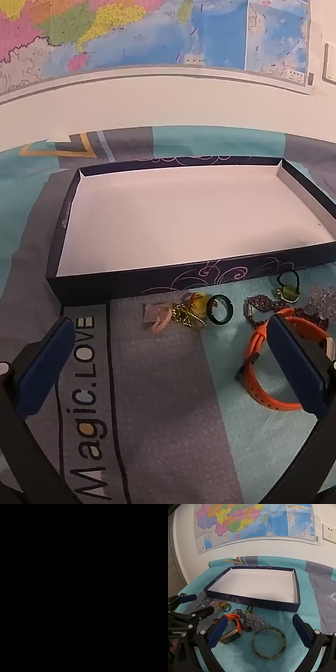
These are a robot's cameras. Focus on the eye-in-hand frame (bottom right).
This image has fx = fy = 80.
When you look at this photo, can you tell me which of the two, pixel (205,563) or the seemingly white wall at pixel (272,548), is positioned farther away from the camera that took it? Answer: I think pixel (205,563).
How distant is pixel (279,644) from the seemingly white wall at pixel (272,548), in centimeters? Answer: Around 40cm, point to point.
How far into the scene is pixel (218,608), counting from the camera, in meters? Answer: Depth: 0.21m.
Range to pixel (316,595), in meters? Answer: That's 0.18m.
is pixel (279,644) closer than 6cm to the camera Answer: no
